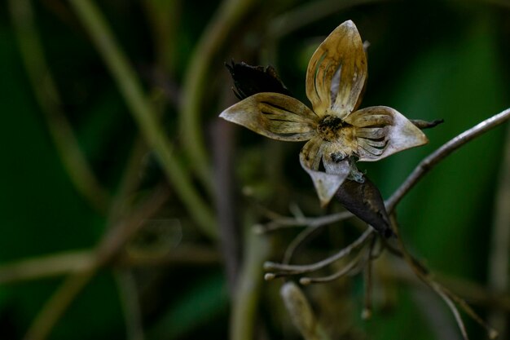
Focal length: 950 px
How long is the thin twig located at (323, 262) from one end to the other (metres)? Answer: 0.030
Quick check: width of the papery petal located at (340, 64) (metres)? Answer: 0.014
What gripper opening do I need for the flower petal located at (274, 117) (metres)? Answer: 0.010
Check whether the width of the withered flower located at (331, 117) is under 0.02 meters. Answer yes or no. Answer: No.
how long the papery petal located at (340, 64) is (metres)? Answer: 0.022
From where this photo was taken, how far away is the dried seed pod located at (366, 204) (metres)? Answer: 0.202
